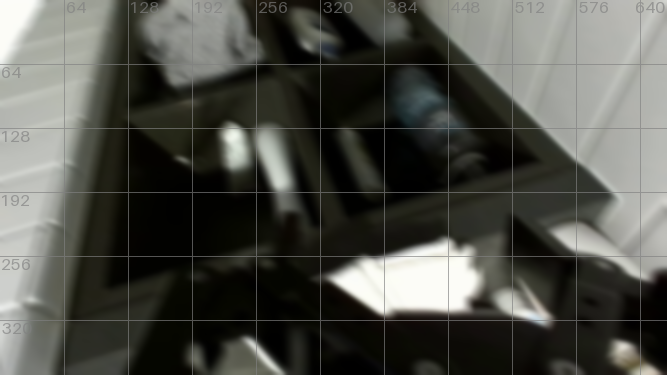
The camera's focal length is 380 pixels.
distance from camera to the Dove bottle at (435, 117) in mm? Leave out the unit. 430
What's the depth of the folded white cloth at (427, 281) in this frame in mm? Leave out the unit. 295
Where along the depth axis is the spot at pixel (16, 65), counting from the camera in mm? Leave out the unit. 518
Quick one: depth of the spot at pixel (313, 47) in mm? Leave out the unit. 612
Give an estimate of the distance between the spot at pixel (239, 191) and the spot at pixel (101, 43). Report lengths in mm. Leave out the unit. 278
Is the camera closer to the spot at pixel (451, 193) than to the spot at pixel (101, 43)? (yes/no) Yes.
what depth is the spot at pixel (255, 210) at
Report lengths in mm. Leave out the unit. 568
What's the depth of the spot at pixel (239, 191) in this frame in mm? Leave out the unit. 583
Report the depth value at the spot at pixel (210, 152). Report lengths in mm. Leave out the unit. 528
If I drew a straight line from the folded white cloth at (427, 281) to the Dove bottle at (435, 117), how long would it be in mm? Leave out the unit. 208
